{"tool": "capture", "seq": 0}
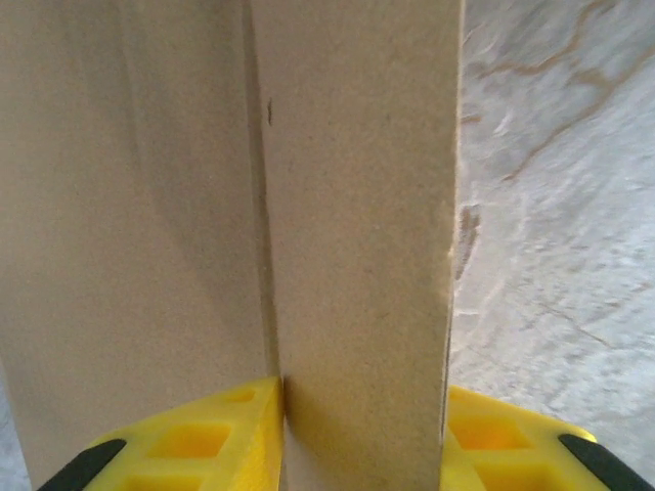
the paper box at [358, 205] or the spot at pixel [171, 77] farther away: The spot at pixel [171, 77].
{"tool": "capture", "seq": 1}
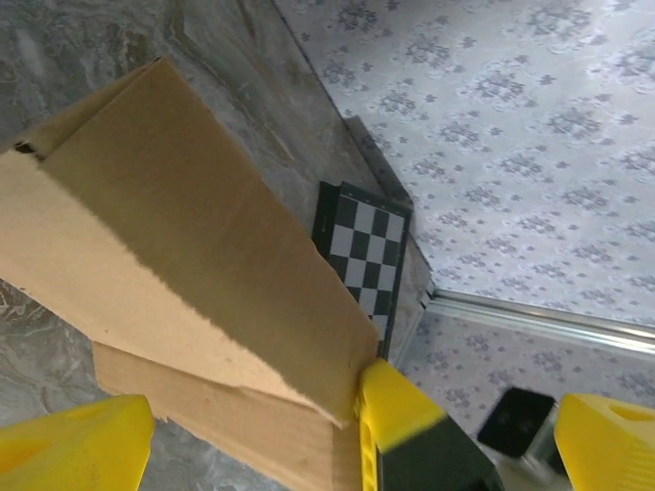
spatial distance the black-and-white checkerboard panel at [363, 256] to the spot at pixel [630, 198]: 33.7cm.
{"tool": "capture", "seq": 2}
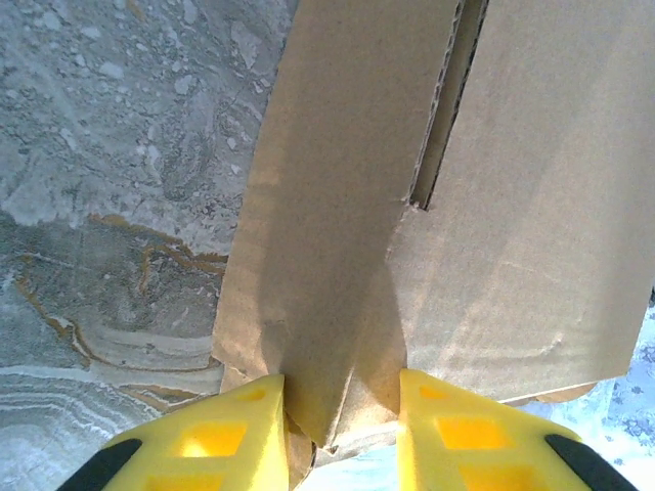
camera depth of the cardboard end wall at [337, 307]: 8.7cm.
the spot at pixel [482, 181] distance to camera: 9.9cm.
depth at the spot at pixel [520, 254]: 12.0cm.
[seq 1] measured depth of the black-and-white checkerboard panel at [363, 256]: 60.1cm.
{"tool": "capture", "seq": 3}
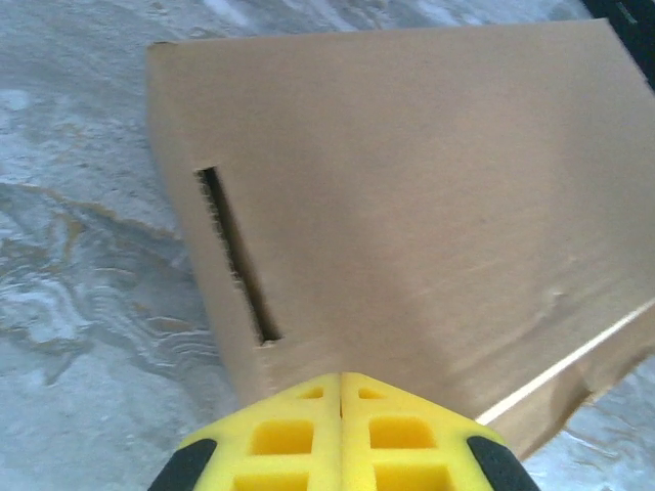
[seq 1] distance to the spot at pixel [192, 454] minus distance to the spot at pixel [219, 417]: 24.7cm.
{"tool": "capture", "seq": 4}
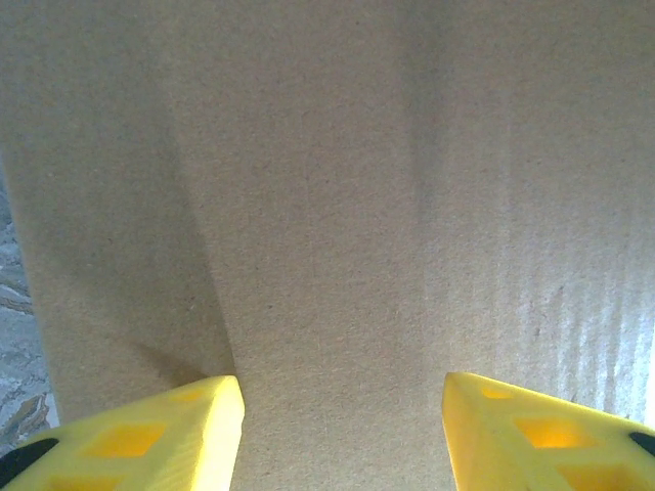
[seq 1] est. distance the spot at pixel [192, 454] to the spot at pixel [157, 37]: 45.3cm.
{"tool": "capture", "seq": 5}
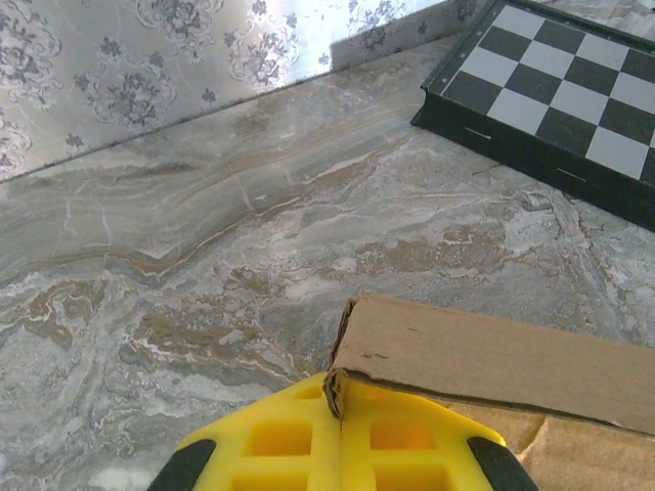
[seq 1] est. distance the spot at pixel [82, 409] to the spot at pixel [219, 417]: 16.0cm.
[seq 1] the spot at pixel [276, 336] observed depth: 15.6cm.
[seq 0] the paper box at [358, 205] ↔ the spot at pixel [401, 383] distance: 3.1cm.
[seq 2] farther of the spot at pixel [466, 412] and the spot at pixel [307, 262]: The spot at pixel [307, 262].
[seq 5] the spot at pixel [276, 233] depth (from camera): 30.5cm.
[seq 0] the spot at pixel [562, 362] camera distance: 11.8cm.
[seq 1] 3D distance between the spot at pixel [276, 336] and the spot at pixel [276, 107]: 40.2cm.
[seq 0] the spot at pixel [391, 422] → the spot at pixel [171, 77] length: 13.0cm.
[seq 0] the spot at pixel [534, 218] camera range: 11.2cm.
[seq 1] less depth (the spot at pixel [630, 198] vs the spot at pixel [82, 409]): The spot at pixel [82, 409].
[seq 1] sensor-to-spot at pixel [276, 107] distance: 49.8cm.
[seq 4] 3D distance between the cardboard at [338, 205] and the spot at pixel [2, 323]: 11.7cm.
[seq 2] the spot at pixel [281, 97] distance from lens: 10.9cm.
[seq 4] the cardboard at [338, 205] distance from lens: 14.9cm.
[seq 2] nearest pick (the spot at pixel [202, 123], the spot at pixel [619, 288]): The spot at pixel [202, 123].
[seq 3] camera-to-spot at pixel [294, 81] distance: 14.8cm.
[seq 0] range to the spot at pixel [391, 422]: 6.9cm.
